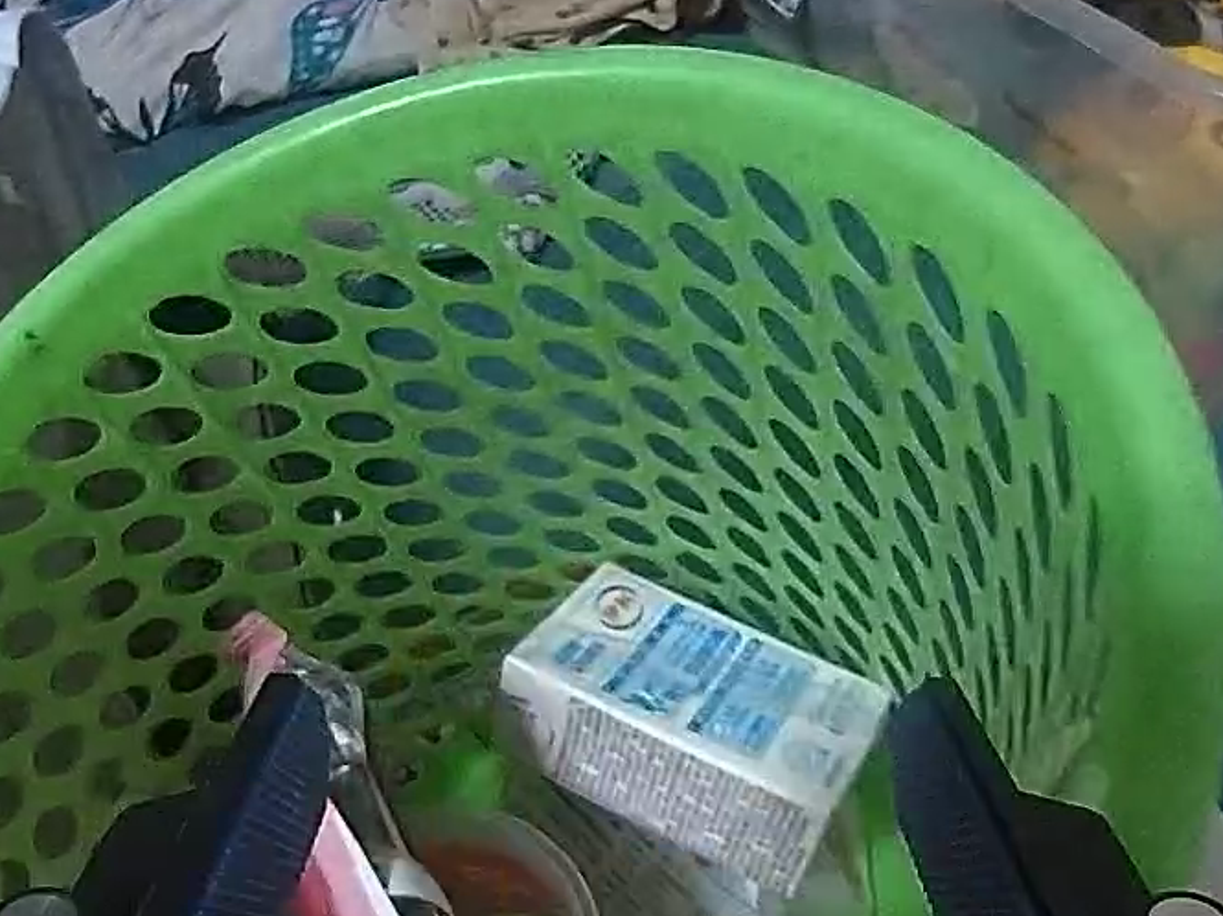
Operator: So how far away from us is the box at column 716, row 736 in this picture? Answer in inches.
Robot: 12.3 in
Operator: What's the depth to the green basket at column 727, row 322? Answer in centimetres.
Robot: 28.9 cm
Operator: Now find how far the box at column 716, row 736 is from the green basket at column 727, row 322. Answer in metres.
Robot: 0.117 m
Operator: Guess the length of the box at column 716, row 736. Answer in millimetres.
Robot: 104 mm
